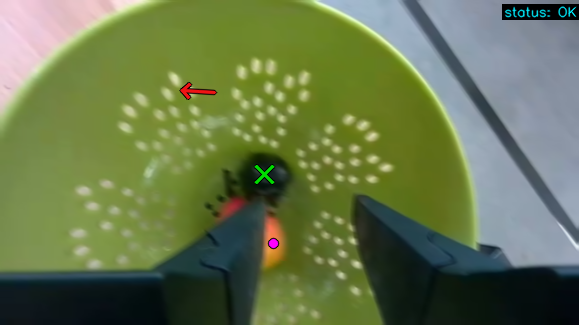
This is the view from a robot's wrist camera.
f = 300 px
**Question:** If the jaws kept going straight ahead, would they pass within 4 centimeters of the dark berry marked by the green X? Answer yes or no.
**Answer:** Yes.

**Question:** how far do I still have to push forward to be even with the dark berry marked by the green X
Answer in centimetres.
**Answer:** Around 4 centimeters.

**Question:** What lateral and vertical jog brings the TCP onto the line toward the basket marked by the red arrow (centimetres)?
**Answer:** 5 centimeters to the left; 4 centimeters up.

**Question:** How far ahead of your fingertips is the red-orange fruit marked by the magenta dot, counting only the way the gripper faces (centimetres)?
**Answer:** Around 3 centimeters.

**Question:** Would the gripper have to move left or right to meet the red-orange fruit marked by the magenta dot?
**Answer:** Left.

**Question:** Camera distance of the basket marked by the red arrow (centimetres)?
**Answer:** Around 12 centimeters.

